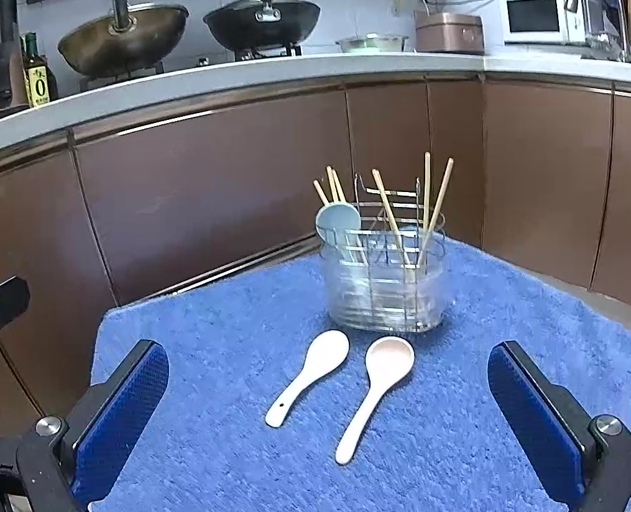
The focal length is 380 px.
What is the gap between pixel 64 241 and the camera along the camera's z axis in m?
0.53

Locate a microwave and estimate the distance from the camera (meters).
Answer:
[537,17], 1.184 meters

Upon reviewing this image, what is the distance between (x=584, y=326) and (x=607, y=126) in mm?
770

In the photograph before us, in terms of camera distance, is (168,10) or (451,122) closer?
(168,10)

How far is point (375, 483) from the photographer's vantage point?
26.8 cm

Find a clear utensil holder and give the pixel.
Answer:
[385, 284]

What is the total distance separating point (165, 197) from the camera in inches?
24.43

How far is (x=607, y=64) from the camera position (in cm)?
70.3

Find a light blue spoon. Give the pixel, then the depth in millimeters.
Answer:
(338,222), 416 millimeters

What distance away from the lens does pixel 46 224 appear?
0.51 meters

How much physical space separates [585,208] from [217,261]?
103.2 centimetres

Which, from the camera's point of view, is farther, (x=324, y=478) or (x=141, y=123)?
(x=141, y=123)

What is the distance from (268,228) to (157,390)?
672 millimetres

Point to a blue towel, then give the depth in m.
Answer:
(397, 474), 0.273 m

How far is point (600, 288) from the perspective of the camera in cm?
96.4

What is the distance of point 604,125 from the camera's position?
791 millimetres

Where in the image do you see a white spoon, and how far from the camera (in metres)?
(313, 374), 0.385 metres

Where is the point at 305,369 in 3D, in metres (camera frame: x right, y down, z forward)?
(-0.011, 0.121, 0.394)

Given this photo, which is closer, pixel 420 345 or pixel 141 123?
pixel 420 345

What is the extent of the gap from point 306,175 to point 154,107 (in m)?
0.34

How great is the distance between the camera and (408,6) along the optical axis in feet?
4.87

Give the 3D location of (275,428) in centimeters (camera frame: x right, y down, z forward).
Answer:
(-3.9, 16.3, 33.3)

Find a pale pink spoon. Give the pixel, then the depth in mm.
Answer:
(375, 393), 349 mm
